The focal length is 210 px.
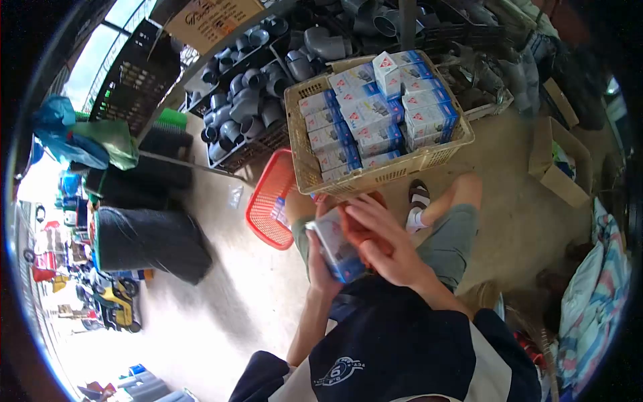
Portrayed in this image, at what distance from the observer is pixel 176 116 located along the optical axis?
1273 mm

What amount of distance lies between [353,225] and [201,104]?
1440 mm

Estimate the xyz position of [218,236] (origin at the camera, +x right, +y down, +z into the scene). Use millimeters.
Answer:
(-775, 229, 1331)

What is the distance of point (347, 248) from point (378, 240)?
0.10 metres

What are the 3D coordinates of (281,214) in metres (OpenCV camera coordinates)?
(-0.249, 0.054, 1.135)

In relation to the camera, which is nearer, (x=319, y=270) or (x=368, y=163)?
(x=319, y=270)

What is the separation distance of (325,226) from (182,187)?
161.8cm

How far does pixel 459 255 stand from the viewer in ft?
1.47

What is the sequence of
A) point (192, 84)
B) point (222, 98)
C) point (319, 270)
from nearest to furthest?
point (319, 270) → point (192, 84) → point (222, 98)

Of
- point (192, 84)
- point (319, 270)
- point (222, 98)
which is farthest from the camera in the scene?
point (222, 98)

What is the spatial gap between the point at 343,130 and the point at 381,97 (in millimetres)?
170

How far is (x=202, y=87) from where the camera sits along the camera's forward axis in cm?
55.4

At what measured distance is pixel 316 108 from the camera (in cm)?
62.9

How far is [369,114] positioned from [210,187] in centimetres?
130.6

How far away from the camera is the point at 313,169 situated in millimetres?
632

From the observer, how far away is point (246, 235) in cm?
125.2

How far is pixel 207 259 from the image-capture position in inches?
53.43

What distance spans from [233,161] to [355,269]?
101.9cm

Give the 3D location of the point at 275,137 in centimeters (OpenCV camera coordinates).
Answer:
(-25.0, -33.3, 96.3)

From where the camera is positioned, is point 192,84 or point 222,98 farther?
point 222,98

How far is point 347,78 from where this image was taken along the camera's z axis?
21.08 inches

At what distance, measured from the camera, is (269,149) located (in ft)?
3.39
